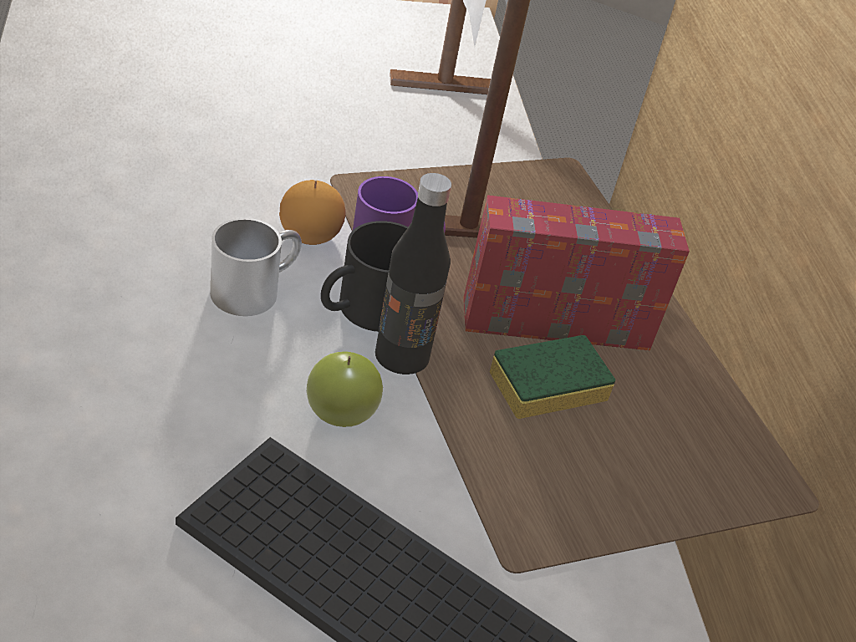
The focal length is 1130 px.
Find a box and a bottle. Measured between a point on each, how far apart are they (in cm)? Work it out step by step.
Box: at (573, 272), depth ~ 121.6 cm
Bottle: at (416, 282), depth ~ 112.2 cm
Offset in the image plane ~ 16.8 cm
Depth offset = 121.6 - 112.2 = 9.4 cm
Straight-line distance = sqrt(offset in the image plane**2 + depth offset**2) = sqrt(16.8**2 + 9.4**2) = 19.3 cm
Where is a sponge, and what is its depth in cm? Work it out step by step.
Position in the image: (551, 376)
Opposite edges: (498, 386), (605, 365)
Size in the image = sqrt((605 - 498)**2 + (386 - 365)**2) = 109 px
Real size ~ 11.9 cm
Distance from the camera = focal length * real size / size in the image = 1130 * 11.9 / 109 = 123.4 cm
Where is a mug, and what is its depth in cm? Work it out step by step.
Position in the image: (244, 277)
Opposite edges: (233, 315), (262, 221)
Size in the image = sqrt((262 - 233)**2 + (315 - 221)**2) = 98 px
Real size ~ 10.7 cm
Distance from the camera = focal length * real size / size in the image = 1130 * 10.7 / 98 = 123.4 cm
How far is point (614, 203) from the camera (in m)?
2.189
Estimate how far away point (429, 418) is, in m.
1.170
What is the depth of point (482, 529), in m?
1.075
